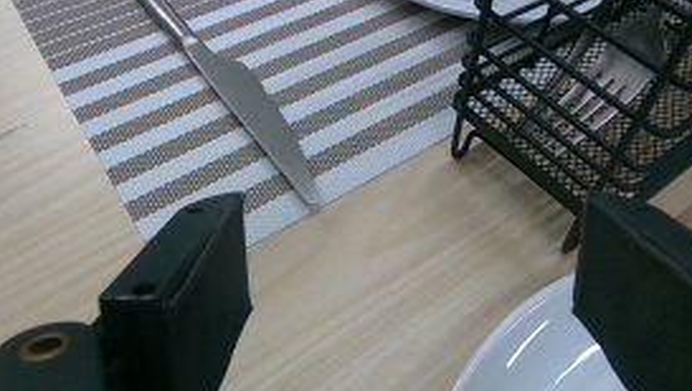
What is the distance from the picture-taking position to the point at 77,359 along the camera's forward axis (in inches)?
2.53

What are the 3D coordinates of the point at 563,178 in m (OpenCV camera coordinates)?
(0.083, -0.006, 0.204)

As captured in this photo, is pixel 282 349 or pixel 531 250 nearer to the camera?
pixel 282 349

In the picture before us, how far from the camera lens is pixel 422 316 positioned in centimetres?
19.9

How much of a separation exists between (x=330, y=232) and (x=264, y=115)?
0.069m

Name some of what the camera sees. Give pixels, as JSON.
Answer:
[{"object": "wire basket", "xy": [647, 41]}]

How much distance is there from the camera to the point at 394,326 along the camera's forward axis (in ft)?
0.648

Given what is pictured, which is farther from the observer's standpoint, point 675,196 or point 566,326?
point 675,196

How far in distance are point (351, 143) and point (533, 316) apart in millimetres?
115

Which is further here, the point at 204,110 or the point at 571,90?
the point at 204,110

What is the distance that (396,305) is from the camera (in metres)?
0.202

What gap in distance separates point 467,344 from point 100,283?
0.138 m

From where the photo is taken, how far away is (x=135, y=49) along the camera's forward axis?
0.294 metres

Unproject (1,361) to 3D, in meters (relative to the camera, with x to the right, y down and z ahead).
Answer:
(-0.039, 0.019, 0.064)

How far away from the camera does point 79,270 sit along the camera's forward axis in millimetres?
215

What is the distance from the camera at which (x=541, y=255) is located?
0.701 feet

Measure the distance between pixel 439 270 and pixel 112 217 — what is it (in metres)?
0.134

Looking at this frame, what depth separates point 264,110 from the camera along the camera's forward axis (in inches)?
10.14
